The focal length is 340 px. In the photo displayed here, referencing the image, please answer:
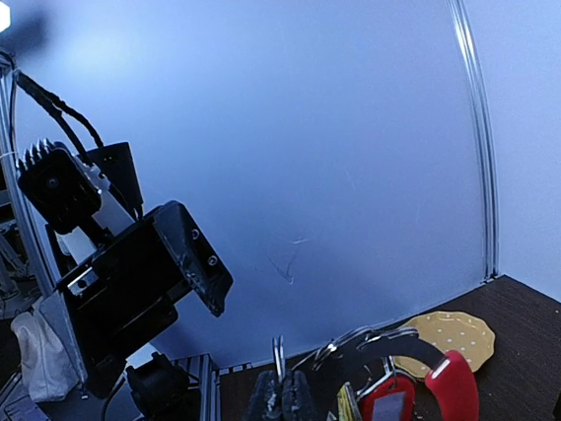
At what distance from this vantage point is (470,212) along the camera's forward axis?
717 mm

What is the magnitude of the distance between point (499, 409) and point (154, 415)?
50.0 centimetres

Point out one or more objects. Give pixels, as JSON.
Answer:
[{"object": "red tag", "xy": [391, 413]}]

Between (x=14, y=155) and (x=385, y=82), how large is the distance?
0.777 m

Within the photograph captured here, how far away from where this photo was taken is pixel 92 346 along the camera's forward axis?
13.7 cm

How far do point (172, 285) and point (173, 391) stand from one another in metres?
0.305

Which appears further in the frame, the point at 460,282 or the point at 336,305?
the point at 460,282

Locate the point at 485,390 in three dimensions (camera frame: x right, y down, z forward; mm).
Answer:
(316, 279, 398)

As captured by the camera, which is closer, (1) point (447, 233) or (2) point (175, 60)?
(2) point (175, 60)

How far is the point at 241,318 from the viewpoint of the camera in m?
0.670

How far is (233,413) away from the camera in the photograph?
49.2 centimetres

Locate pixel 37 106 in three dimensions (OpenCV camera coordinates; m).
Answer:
(-0.482, -0.204, 0.523)

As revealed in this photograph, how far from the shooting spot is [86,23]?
19.96 inches

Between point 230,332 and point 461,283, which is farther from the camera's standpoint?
point 461,283

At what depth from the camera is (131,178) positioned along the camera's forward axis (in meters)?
0.262

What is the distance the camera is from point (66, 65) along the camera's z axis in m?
0.518

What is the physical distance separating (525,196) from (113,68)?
0.886 metres

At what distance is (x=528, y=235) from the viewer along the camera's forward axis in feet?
1.997
